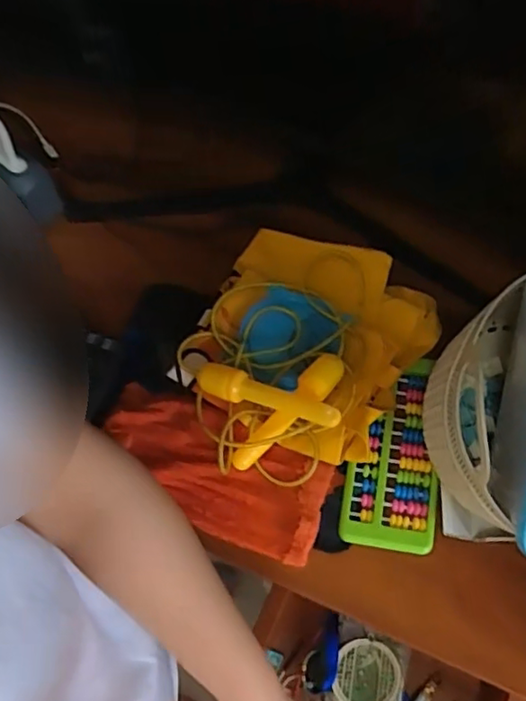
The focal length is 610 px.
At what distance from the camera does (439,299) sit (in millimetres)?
718

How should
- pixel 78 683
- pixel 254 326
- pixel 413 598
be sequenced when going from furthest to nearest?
pixel 254 326 > pixel 413 598 > pixel 78 683

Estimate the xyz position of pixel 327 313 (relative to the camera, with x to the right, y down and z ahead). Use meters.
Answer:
(0.071, -0.037, 0.663)

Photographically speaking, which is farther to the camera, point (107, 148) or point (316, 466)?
point (107, 148)

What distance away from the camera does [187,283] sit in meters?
0.74

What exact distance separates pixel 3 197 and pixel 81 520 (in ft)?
1.80

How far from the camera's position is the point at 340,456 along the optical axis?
1.960 ft

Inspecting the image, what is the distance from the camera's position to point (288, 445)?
62.1 cm

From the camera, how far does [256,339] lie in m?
0.65

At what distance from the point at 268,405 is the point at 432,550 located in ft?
0.70

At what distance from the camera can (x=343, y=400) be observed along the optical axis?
1.988 feet

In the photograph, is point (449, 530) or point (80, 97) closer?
point (449, 530)

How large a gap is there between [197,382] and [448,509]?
284 mm

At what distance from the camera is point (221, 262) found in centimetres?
75.8

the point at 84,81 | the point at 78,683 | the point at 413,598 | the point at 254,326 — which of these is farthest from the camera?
the point at 84,81

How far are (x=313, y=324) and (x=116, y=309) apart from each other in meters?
0.28

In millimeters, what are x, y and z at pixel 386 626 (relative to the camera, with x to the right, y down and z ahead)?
(119, 266, 547)

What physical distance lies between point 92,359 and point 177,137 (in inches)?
13.96

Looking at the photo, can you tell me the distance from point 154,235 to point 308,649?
0.54 m

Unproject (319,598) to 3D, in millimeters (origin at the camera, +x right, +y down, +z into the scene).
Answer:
(57, 247, 574)

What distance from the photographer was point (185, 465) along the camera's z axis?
625 millimetres

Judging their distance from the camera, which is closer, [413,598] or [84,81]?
[413,598]

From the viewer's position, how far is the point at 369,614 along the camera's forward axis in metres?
0.56
